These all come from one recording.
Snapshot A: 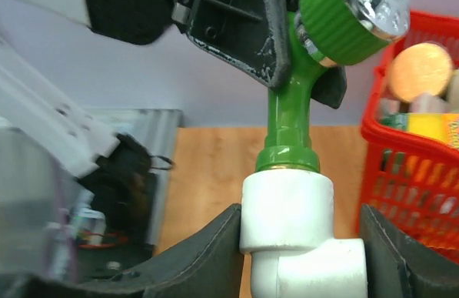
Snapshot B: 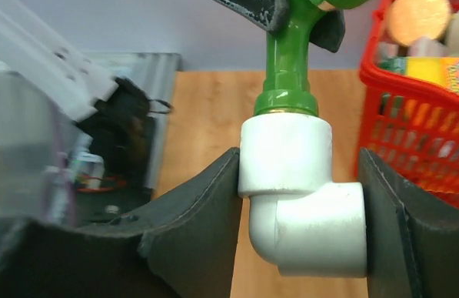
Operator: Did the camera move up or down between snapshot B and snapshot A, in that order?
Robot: Up
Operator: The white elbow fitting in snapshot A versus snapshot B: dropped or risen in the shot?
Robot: Dropped
